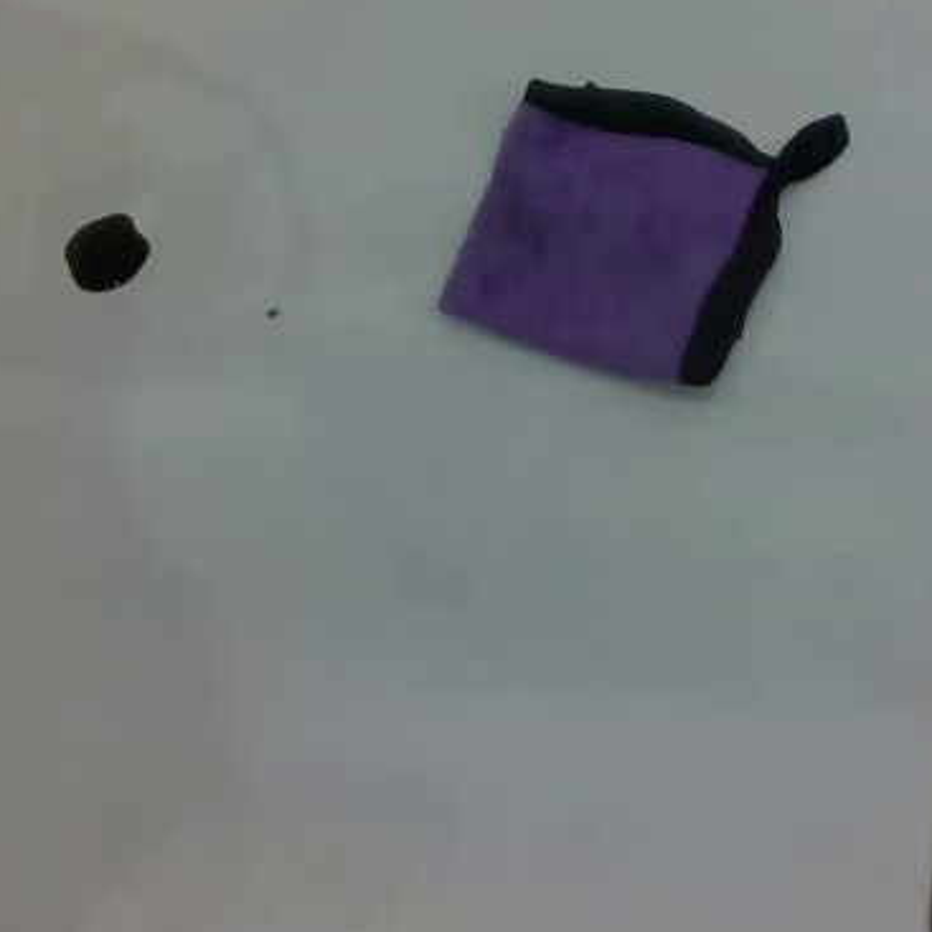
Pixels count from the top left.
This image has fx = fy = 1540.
If the frame stays fixed, which way must the picture move to put the stain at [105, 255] in the centre, right or left? Format: JSON
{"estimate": "right"}
The stain would vanish from the frame earliest under a pan in which direction, left or right? Format: JSON
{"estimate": "right"}
